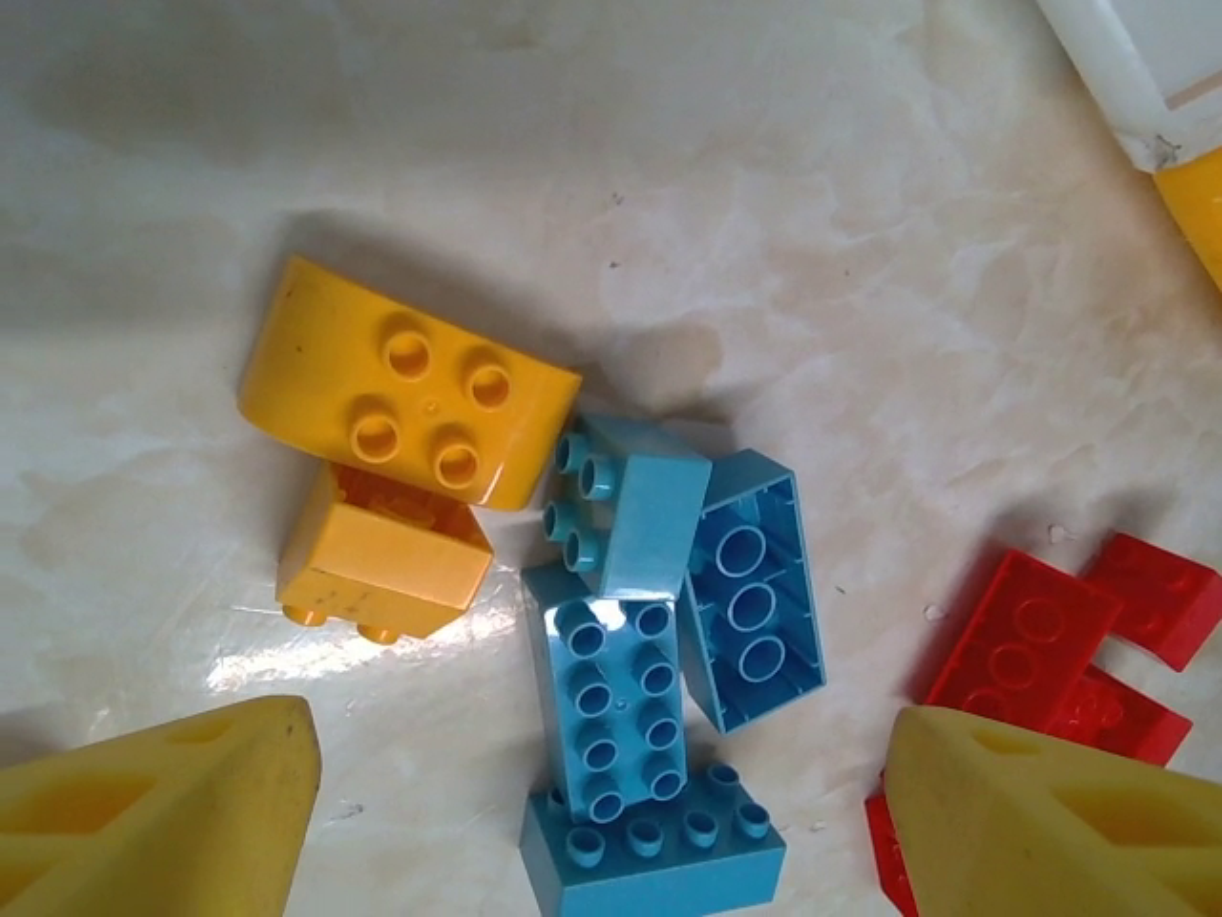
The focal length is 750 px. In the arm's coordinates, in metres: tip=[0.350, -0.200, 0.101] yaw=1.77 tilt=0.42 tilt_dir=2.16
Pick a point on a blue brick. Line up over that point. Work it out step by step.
Blue brick: at (749, 629)
Spot straight below the gripper: (493, 566)
Offset right in the image ≈ 0.064 m
Offset up in the image ≈ -0.031 m
Image right, in the arm's axes = (cos(yaw), sin(yaw)) = (cos(1.77), sin(1.77)) = (-0.198, 0.980)
Image up, in the arm's axes = (-sin(yaw), cos(yaw)) = (-0.980, -0.198)
Move = offset right × image right + offset up × image up = 0.064 × (-0.198, 0.980) + (-0.031) × (-0.980, -0.198) = (0.018, 0.069) m
New position = tip + move = (0.350, -0.200) + (0.018, 0.069) = (0.368, -0.131) m
Distance to move = √(0.018² + 0.069²) = 0.071 m
Lined up before moving (within 0.02 m)? 0.071 ≥ 0.02, so no
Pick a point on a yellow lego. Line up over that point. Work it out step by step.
Yellow lego: at (363, 381)
Spot straight below the gripper: (493, 566)
Offset right in the image ≈ -0.020 m
Offset up in the image ≈ 0.035 m
Image right, in the arm's axes = (cos(yaw), sin(yaw)) = (cos(1.77), sin(1.77)) = (-0.198, 0.980)
Image up, in the arm's axes = (-sin(yaw), cos(yaw)) = (-0.980, -0.198)
Move = offset right × image right + offset up × image up = -0.020 × (-0.198, 0.980) + 0.035 × (-0.980, -0.198) = (-0.030, -0.027) m
New position = tip + move = (0.350, -0.200) + (-0.030, -0.027) = (0.320, -0.227) m
Distance to move = √((-0.030)² + (-0.027)²) = 0.040 m
Lined up before moving (within 0.02 m)? 0.040 ≥ 0.02, so no
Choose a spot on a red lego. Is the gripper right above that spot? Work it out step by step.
Red lego: at (1169, 593)
Spot straight below the gripper: (493, 566)
Offset right in the image ≈ 0.216 m
Offset up in the image ≈ -0.046 m
Image right, in the arm's axes = (cos(yaw), sin(yaw)) = (cos(1.77), sin(1.77)) = (-0.198, 0.980)
Image up, in the arm's axes = (-sin(yaw), cos(yaw)) = (-0.980, -0.198)
Move = offset right × image right + offset up × image up = 0.216 × (-0.198, 0.980) + (-0.046) × (-0.980, -0.198) = (0.002, 0.221) m
New position = tip + move = (0.350, -0.200) + (0.002, 0.221) = (0.352, 0.021) m
Distance to move = √(0.002² + 0.221²) = 0.221 m
Lined up (within 0.02 m)? 0.221 ≥ 0.02, so no
